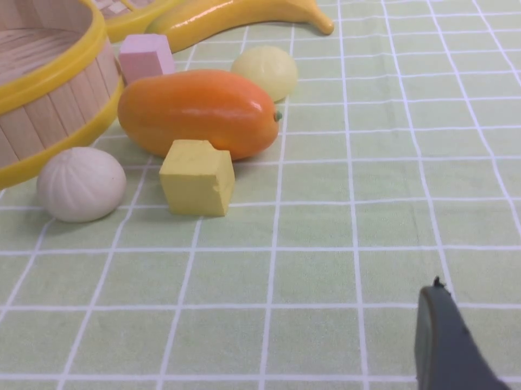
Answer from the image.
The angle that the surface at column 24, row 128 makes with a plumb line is 3°.
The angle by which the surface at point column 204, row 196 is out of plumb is 4°.
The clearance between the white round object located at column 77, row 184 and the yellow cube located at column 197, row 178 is 3.0 cm.
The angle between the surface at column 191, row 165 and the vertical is 90°.
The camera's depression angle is 43°.
